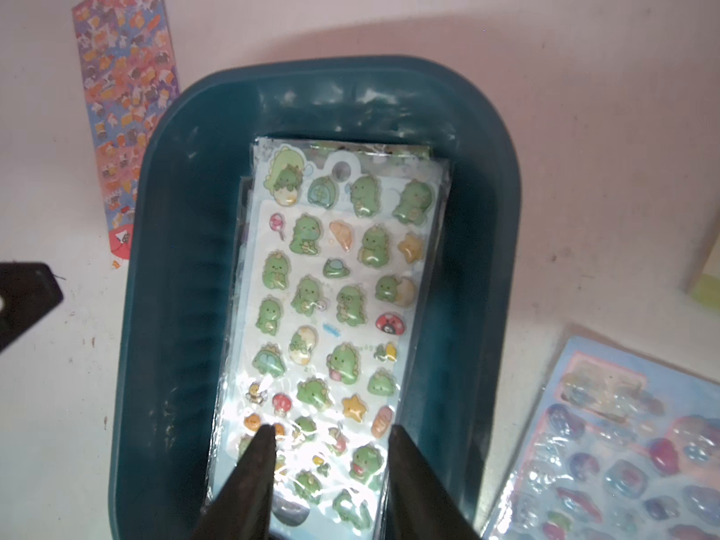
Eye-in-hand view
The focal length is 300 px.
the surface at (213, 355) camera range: 17.5 centimetres
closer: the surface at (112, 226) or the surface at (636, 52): the surface at (636, 52)
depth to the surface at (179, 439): 16.4 centimetres
